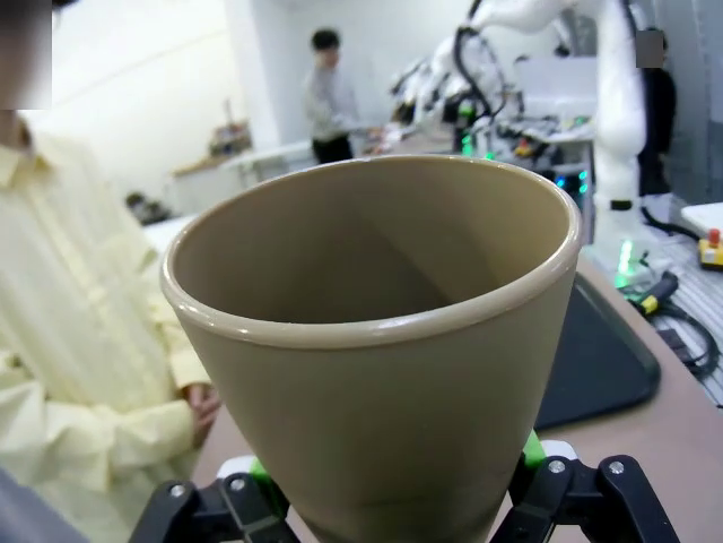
- the cup at (384, 373) z-depth: 5.8 centimeters
- point (580, 326) z distance from camera: 51.0 centimeters
- deeper object, point (197, 503) vs point (41, 385): point (41, 385)
